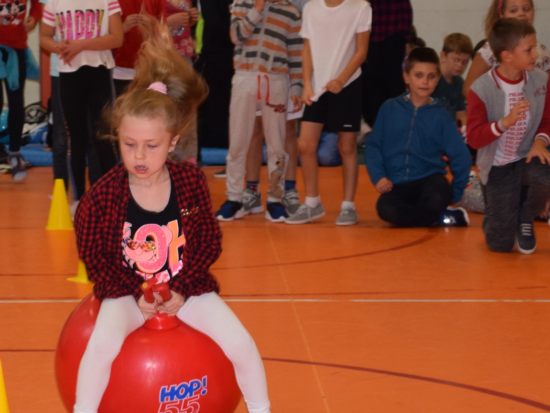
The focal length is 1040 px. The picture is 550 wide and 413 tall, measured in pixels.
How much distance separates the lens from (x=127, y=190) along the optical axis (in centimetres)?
310

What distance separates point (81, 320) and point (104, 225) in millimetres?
284

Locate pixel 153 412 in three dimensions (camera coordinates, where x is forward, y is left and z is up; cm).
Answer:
(294, 34, -58)

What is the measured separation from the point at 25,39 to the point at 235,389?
584cm

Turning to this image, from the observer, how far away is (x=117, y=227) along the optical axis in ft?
10.0

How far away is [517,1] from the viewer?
693cm

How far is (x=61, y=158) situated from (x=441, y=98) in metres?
2.88

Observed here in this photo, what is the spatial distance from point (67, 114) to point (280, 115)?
4.42 ft

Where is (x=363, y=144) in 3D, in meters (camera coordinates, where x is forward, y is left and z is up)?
(10.59, -0.88, 0.62)

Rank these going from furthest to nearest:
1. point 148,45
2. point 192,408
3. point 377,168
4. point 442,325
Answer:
point 377,168, point 442,325, point 148,45, point 192,408

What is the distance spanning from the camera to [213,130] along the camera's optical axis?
9651mm

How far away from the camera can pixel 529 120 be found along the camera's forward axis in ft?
19.4

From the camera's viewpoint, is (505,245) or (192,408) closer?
(192,408)

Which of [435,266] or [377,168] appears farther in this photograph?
[377,168]

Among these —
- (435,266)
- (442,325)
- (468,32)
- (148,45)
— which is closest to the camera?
(148,45)

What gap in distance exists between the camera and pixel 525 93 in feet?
19.5

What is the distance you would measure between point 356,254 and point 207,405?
293 centimetres

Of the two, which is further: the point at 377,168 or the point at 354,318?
the point at 377,168

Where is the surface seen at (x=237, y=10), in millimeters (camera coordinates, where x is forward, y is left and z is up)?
(6599, 236, 1242)

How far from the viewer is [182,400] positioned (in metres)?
2.93

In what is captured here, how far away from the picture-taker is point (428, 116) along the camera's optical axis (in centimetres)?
658

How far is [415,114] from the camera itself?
21.6 feet

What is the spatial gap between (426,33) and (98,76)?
5.84 meters
